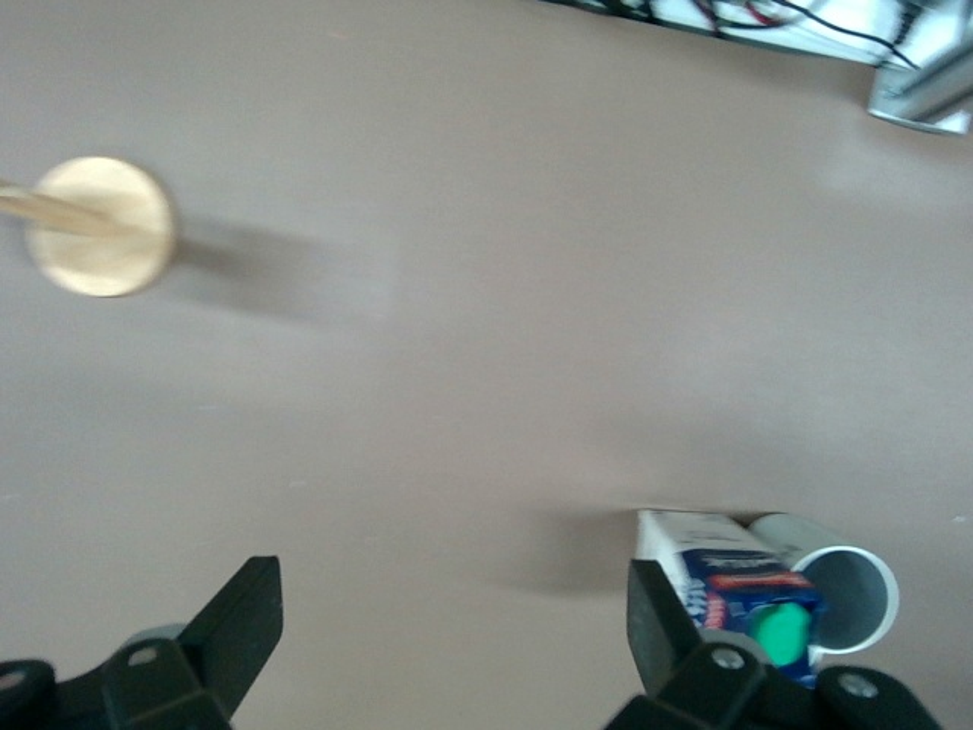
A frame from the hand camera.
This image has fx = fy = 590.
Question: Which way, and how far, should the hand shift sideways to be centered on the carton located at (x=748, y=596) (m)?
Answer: It's 0.164 m right.

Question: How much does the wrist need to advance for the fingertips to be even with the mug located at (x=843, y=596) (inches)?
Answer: 10.6 in more.

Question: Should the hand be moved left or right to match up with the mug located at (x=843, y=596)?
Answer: Right, judging by the image.

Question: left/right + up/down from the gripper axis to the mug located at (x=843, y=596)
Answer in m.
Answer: It's 0.277 m right and 0.133 m down.

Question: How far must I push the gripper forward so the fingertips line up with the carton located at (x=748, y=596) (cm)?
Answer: 17.9 cm along the approach axis.

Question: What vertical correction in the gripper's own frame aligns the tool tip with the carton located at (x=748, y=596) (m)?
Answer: Move the gripper 0.089 m down.

